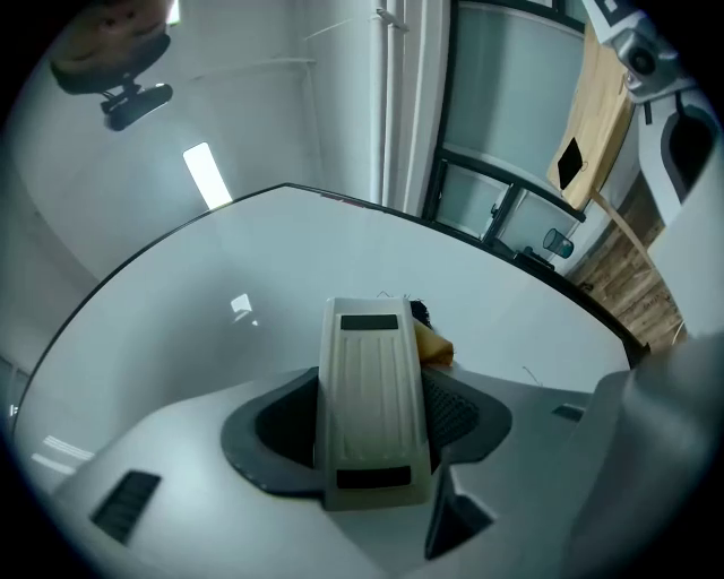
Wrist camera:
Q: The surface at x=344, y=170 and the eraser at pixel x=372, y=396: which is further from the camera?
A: surface at x=344, y=170
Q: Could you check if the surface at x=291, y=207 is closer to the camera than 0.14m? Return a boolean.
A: False
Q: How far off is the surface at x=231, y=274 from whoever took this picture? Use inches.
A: 6.4
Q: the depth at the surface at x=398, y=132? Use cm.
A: 119.5
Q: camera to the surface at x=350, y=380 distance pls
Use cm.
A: 7.6
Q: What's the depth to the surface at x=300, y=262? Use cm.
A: 18.4
